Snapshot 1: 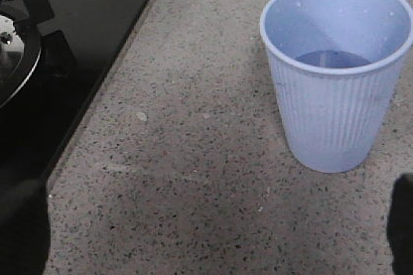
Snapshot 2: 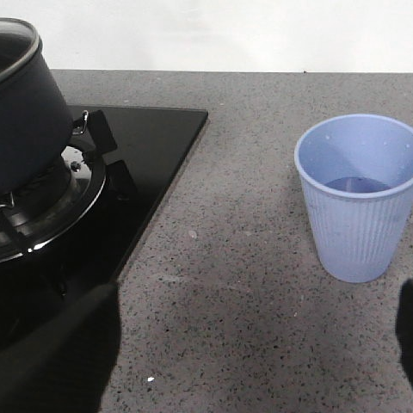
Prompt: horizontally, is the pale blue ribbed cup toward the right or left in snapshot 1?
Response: right

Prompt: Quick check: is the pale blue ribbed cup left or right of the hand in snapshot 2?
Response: right

